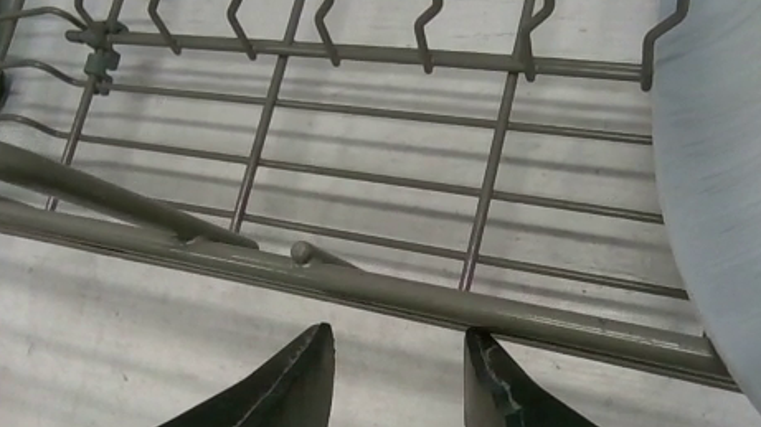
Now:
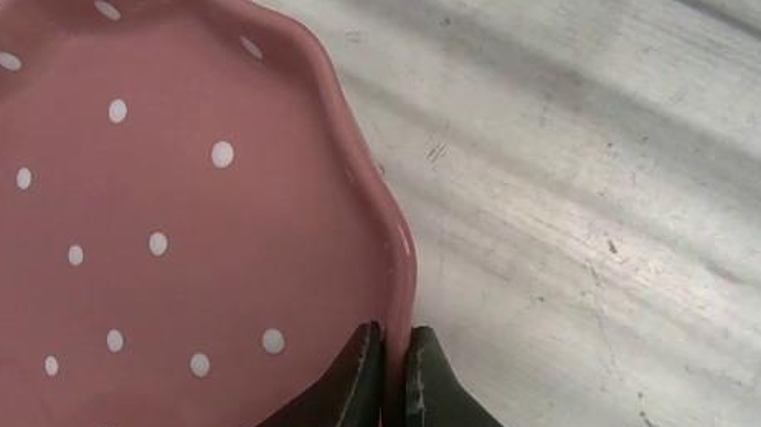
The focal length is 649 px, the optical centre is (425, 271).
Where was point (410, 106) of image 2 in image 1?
[11, 330]
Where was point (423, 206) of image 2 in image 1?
[21, 388]
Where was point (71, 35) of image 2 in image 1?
out of view
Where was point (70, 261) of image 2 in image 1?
out of view
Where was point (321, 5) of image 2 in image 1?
out of view
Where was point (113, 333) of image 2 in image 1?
out of view
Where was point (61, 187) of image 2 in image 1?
out of view
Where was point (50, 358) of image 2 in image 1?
out of view
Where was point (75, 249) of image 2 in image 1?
out of view
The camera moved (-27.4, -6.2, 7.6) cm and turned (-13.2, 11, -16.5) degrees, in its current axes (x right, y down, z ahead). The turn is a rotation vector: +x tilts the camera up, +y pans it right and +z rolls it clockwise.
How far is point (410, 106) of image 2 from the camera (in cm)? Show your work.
Same point in image 1: (11, 330)
Lens distortion: small
Corrected for the turn = (11, 330) rotated by (13.2, -11, 16.5) degrees = (-183, 14)
Shift in x = -183 − 410 = -593 px
Pixels from centre = -183 − 425 = -608 px
Depth = (focal length × move right − pixels from centre × move ahead) ÷ shift = (649 × (-27.4) − (-608) × 7.6) ÷ (-593) = (-17782.6 − (-4620.8)) ÷ (-593) = -13161.8 ÷ (-593) = 22.2 cm
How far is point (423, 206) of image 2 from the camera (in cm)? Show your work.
Same point in image 1: (21, 388)
Lens distortion: small
Corrected for the turn = (21, 388) rotated by (13.2, -11, 16.5) degrees = (-178, 86)
Shift in x = -178 − 423 = -601 px
Pixels from centre = -178 − 425 = -603 px
Depth = (focal length × move right − pixels from centre × move ahead) ÷ shift = (649 × (-27.4) − (-603) × 7.6) ÷ (-601) = (-17782.6 − (-4582.8)) ÷ (-601) = -13199.8 ÷ (-601) = 22.0 cm
